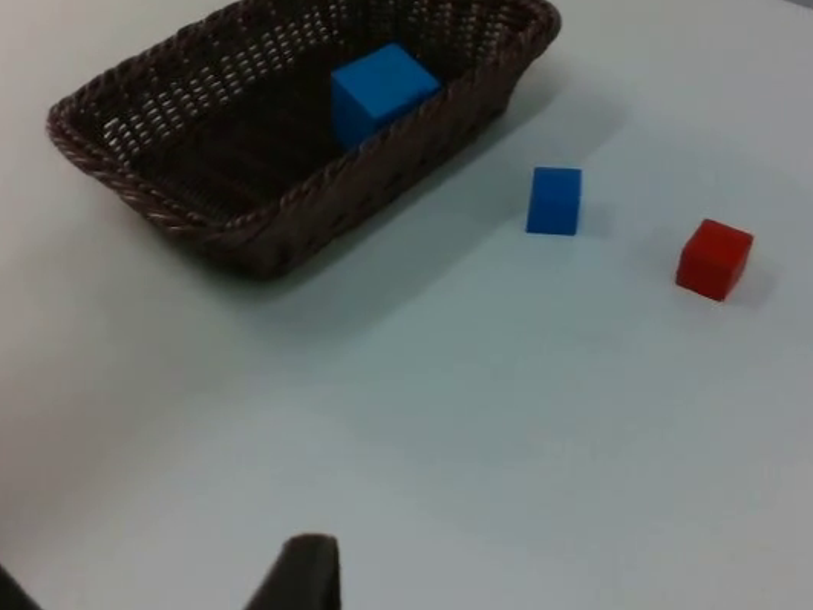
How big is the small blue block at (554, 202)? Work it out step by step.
True size ≈ 3.8 cm
Endpoints: (553, 233), (556, 168)
Size in the image = √((556 - 553)² + (233 - 168)²) = 65 px
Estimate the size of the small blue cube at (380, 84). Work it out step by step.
True size ≈ 6.2 cm
Endpoints: (333, 117), (415, 61)
Size in the image = √((415 - 333)² + (117 - 61)²) = 99 px
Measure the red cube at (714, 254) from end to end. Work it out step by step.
True size ≈ 3.9 cm
Endpoints: (701, 293), (726, 225)
Size in the image = √((726 - 701)² + (293 - 225)²) = 72 px
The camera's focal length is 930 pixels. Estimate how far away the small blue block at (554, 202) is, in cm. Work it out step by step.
Distance = focal length · true size / size in the image = 930 · 3.8 / 65 = 54.4 cm
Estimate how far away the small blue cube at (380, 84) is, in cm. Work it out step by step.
Distance = focal length · true size / size in the image = 930 · 6.2 / 99 = 58.2 cm
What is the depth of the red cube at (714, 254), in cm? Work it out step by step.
Distance = focal length · true size / size in the image = 930 · 3.9 / 72 = 50.4 cm
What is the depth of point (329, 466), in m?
0.463
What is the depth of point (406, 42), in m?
0.684
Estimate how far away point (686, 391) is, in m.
0.481
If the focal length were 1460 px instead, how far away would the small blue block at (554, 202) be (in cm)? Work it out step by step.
Distance = focal length · true size / size in the image = 1460 · 3.8 / 65 = 85.4 cm
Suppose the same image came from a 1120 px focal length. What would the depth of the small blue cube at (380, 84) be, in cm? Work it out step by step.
Distance = focal length · true size / size in the image = 1120 · 6.2 / 99 = 70.1 cm
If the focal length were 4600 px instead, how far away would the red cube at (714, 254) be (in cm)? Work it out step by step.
Distance = focal length · true size / size in the image = 4600 · 3.9 / 72 = 249.2 cm
